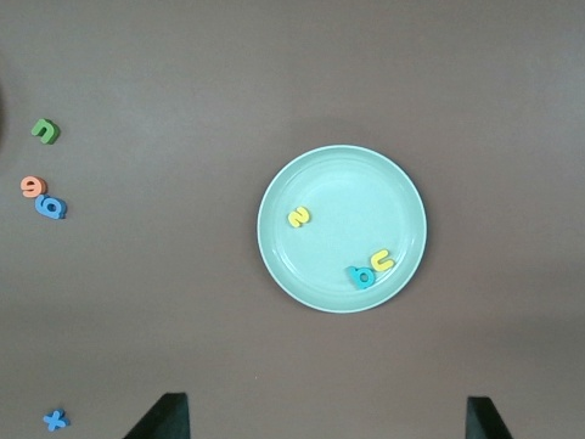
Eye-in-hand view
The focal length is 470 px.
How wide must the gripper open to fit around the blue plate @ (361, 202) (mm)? 199 mm
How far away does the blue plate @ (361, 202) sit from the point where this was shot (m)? 0.568 m
